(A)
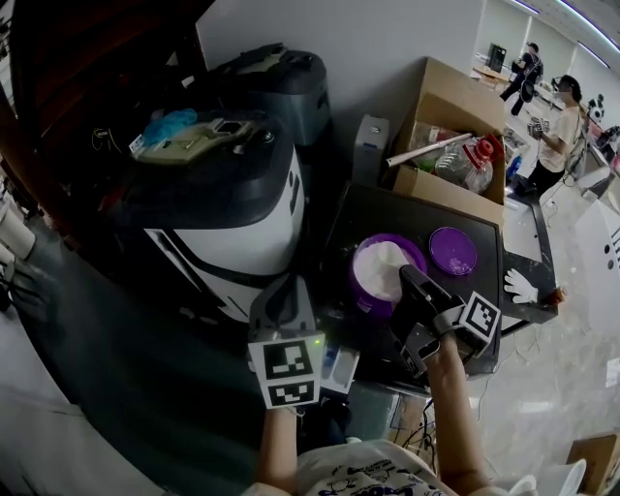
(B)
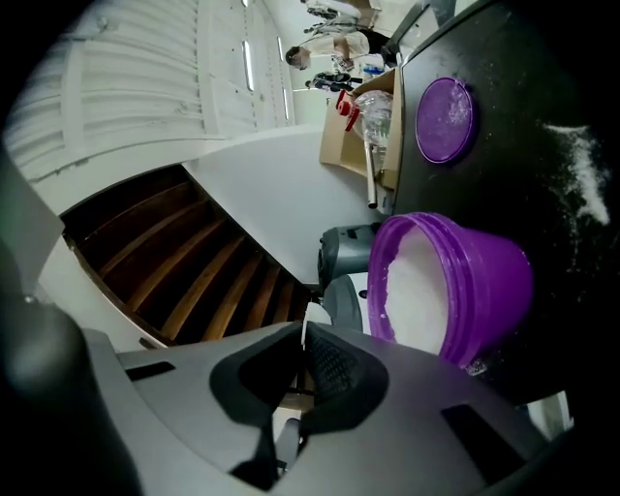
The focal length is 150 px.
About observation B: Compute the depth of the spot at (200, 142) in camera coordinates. Approx. 1.17 m.
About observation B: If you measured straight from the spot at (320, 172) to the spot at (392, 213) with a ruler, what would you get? Approx. 0.97 m.
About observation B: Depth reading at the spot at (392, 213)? Approx. 0.44 m.
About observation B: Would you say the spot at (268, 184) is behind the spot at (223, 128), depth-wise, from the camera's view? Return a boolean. False
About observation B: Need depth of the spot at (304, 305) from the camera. Approx. 1.78 m.
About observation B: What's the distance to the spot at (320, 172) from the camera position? Approx. 1.20 m.
